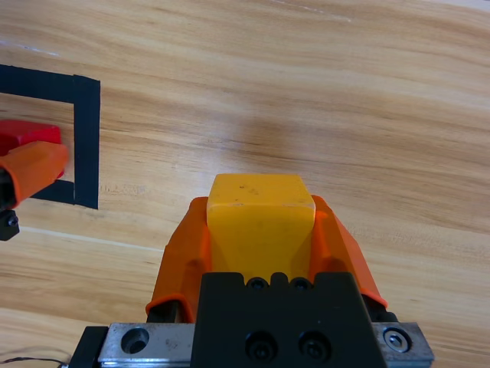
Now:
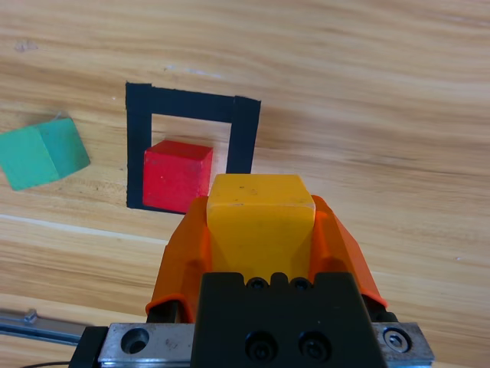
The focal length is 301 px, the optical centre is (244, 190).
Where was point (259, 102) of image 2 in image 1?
[98, 82]
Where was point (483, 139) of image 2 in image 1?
[324, 124]
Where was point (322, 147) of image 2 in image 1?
[166, 130]
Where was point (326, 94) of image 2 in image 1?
[163, 75]
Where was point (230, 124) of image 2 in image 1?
[72, 104]
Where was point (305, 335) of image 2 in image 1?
on the gripper
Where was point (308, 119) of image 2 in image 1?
[149, 101]
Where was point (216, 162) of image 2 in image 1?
[63, 144]
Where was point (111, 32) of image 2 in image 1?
out of view
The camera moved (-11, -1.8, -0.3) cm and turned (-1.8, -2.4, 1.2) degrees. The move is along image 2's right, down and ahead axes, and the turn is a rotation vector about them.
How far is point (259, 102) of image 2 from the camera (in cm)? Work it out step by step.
Same point in image 1: (98, 82)
Lens distortion: small
Corrected for the turn = (98, 82) rotated by (1.8, 2.4, -1.2) degrees = (109, 76)
Parallax in x = 109 − 259 = -150 px
Pixels from centre = 109 − 244 = -135 px
Depth = (focal length × move right − pixels from centre × move ahead) / parallax = (301 × (-11) − (-135) × (-0.3)) / (-150) = (-3311 − 40.5) / (-150) = -3351.5 / (-150) = 22.3 cm
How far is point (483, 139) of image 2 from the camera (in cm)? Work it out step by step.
Same point in image 1: (324, 124)
Lens distortion: small
Corrected for the turn = (324, 124) rotated by (1.8, 2.4, -1.2) degrees = (337, 111)
Parallax in x = 337 − 483 = -146 px
Pixels from centre = 337 − 244 = 93 px
Depth = (focal length × move right − pixels from centre × move ahead) / parallax = (301 × (-11) − 93 × (-0.3)) / (-146) = (-3311 − (-27.9)) / (-146) = -3283.1 / (-146) = 22.5 cm
